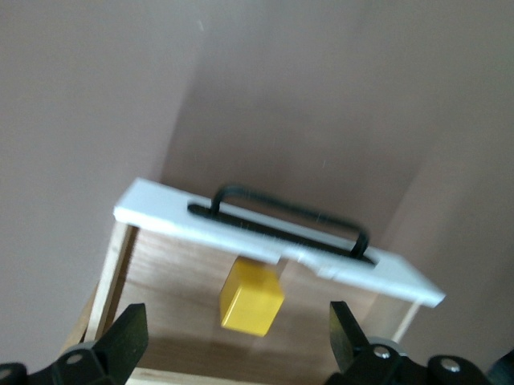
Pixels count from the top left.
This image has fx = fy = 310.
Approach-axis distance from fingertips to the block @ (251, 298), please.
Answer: Approx. 12.9 centimeters.
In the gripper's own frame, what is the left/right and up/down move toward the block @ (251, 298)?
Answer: 0.5 centimeters to the right, 5.7 centimeters down.
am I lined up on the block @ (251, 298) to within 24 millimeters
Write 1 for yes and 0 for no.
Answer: 0
